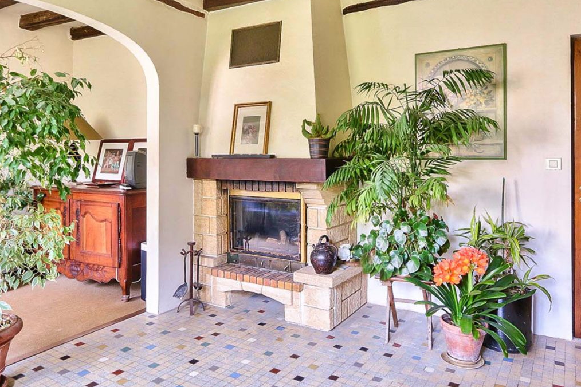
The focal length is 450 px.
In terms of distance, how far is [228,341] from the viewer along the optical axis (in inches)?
122

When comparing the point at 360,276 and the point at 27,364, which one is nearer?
the point at 27,364

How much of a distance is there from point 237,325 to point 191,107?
5.91 feet

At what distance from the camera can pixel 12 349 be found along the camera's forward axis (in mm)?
3018

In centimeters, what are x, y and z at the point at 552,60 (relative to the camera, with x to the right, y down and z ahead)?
(178, -91, 294)

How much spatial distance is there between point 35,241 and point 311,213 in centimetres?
188

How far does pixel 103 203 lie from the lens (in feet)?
13.1

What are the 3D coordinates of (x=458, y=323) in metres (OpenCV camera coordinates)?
(0.99, 0.76, 2.72)

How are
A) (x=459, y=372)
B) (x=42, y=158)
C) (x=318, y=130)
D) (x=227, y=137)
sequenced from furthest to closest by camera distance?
(x=227, y=137) > (x=318, y=130) > (x=459, y=372) > (x=42, y=158)

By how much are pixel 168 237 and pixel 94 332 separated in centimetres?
83

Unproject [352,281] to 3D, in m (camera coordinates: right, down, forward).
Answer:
(0.48, 0.68, 3.55)

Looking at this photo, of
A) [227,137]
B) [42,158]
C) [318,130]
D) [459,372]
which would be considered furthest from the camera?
[227,137]

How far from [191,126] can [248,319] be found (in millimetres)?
1638

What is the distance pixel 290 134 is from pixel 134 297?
204cm

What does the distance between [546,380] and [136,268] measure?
3205 mm

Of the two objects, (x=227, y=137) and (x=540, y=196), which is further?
(x=227, y=137)

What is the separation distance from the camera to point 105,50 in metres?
4.76

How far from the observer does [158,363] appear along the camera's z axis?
2.80 meters

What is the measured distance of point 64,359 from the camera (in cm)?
286

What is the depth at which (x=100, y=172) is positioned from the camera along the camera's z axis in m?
4.66

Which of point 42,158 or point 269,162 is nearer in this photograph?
point 42,158

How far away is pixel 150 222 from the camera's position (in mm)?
3576

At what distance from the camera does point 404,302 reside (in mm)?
3666
